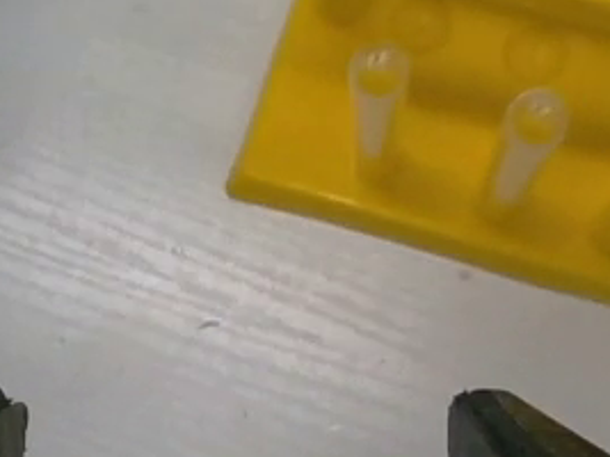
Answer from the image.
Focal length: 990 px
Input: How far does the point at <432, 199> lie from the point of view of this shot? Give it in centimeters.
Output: approx. 26.4cm
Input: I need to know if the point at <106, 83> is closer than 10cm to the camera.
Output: no
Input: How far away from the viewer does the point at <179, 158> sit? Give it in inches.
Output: approx. 11.2in
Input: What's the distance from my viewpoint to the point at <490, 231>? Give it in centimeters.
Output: approx. 26.2cm
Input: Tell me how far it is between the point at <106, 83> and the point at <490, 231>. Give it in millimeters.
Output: approx. 119mm
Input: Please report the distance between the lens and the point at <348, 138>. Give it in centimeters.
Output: approx. 26.9cm
